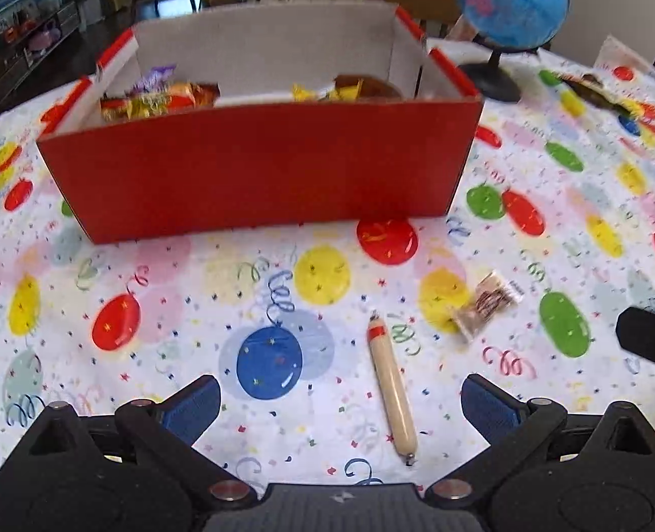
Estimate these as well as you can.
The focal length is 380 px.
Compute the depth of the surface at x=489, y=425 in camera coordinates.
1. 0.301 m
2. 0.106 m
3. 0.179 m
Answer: 2. 0.106 m
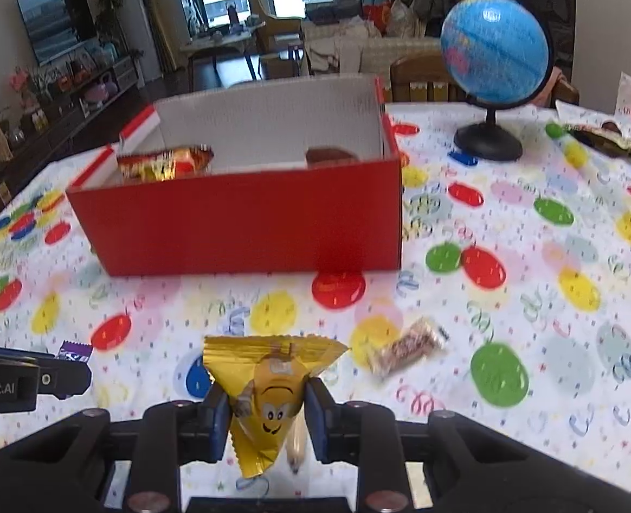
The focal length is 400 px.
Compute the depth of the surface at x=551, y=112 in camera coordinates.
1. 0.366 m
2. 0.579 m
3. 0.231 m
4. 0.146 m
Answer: 2. 0.579 m
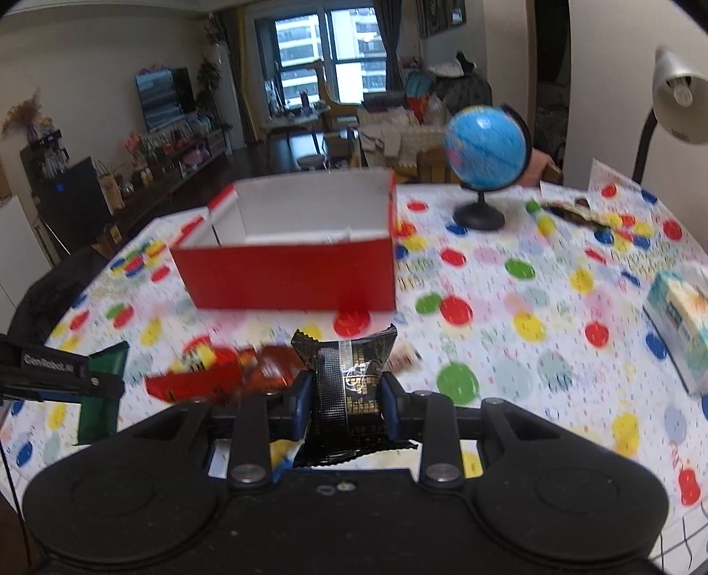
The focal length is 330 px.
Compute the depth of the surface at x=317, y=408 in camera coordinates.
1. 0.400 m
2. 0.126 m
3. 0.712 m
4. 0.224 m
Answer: 2. 0.126 m
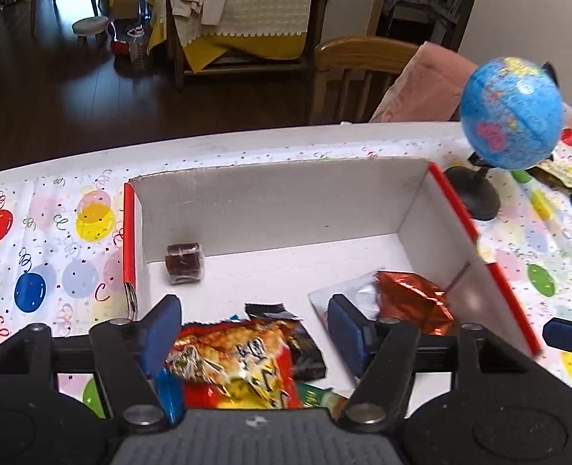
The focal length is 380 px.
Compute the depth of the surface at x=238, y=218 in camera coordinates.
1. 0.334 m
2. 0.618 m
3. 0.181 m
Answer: 1. 0.334 m
